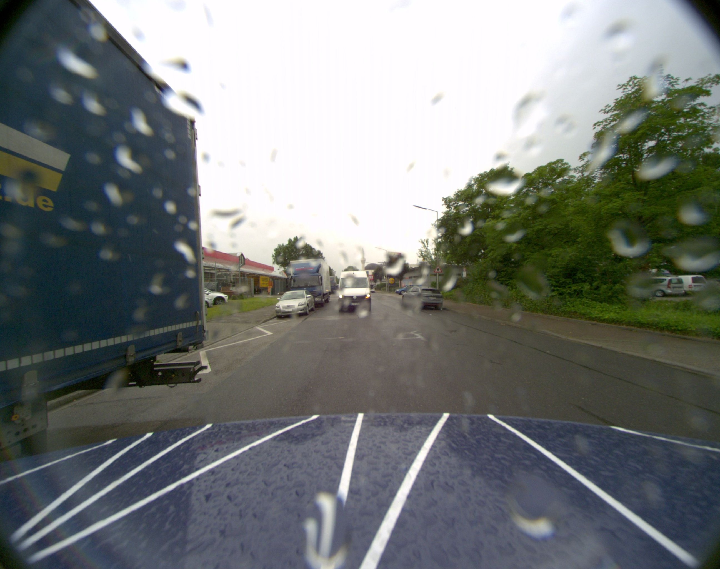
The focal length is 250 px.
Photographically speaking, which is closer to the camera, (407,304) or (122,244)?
(122,244)

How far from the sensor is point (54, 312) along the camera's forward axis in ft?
5.26

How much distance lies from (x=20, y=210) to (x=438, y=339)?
7.94 meters

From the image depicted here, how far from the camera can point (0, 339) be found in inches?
54.0

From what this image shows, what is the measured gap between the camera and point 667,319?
290 inches

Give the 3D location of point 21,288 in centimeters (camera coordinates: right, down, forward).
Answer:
(-196, 1, 146)

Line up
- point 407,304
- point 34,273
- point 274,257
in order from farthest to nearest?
1. point 274,257
2. point 407,304
3. point 34,273

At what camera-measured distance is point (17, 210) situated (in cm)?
148

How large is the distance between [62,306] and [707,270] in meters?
48.1

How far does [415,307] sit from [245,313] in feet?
35.3

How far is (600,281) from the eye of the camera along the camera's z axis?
9.96m

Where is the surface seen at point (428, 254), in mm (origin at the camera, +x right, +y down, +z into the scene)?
(11028, -5504, 41769)

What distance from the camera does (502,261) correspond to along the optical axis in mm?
15382

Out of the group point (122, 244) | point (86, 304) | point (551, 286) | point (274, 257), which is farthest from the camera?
point (274, 257)

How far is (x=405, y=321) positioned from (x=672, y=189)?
33.9ft

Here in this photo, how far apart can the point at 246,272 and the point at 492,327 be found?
188ft

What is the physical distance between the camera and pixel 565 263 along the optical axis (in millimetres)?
11241

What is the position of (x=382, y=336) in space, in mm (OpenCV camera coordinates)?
(695, 1583, 8242)

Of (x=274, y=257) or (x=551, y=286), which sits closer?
(x=551, y=286)

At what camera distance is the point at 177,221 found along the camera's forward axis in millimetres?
2774

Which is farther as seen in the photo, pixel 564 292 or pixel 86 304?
pixel 564 292

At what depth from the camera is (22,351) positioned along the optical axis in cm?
145

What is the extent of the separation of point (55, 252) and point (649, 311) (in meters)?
13.4
